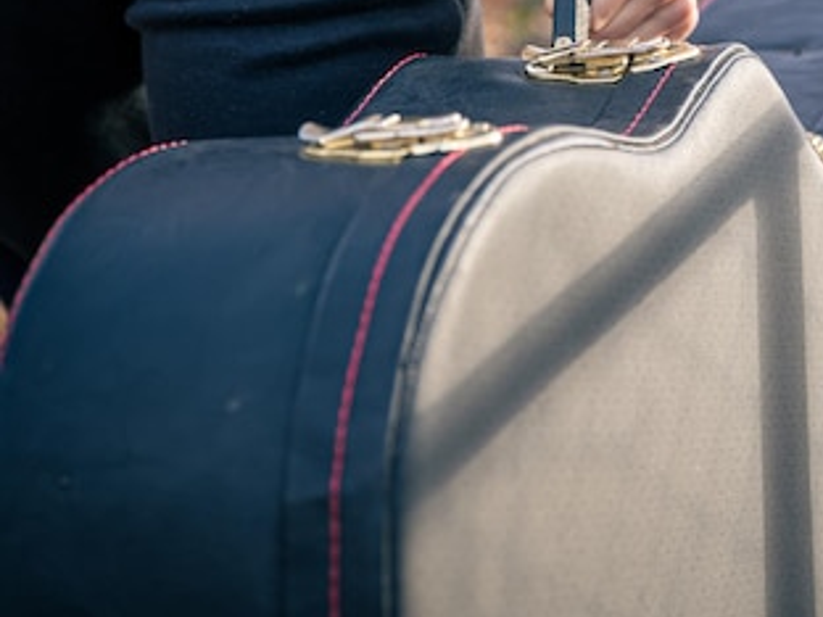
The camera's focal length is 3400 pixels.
How long does the gold latch at pixel (396, 138) measure from end to end?
A. 11.1 in B. 5.3 in C. 2.6 in D. 23.3 in
Answer: C
How much distance separates the camera from the gold latch at pixel (396, 138)?
A. 84.8 in B. 43.8 in C. 317.0 in D. 163.9 in
Answer: B
